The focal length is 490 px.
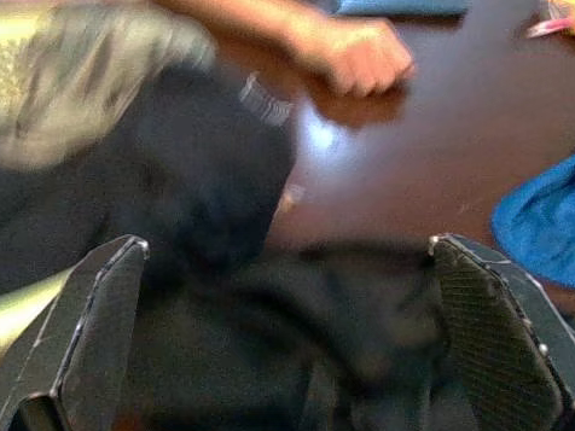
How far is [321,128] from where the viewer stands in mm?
464

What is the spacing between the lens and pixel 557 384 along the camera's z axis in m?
0.071

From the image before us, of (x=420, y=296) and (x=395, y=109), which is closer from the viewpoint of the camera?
(x=420, y=296)

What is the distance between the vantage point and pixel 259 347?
0.231 meters

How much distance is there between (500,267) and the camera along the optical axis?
9.4 cm

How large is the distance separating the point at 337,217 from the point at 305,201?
30 mm

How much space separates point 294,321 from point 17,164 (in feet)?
0.695

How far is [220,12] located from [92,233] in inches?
17.16

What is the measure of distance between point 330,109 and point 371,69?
59 mm

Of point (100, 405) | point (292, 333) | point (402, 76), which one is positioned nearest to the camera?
point (100, 405)

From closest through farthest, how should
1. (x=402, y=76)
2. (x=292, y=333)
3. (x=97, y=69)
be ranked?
(x=292, y=333)
(x=97, y=69)
(x=402, y=76)

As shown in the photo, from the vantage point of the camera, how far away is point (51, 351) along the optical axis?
7.1 centimetres

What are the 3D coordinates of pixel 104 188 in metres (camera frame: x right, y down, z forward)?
(-0.101, -0.015, 0.263)

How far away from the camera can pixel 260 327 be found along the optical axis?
0.236 meters

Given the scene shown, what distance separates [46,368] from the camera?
67 mm

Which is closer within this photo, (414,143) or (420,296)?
(420,296)

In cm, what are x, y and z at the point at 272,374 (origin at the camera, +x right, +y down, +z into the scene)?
(-0.7, 7.2, 22.5)

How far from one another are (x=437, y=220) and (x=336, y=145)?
114 mm

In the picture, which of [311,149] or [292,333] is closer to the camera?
[292,333]

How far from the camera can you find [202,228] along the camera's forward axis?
250 mm

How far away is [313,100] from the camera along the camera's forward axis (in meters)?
0.496

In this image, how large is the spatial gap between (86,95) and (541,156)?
1.305 feet

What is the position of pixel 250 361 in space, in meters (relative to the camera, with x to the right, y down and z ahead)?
(-0.017, 0.066, 0.226)
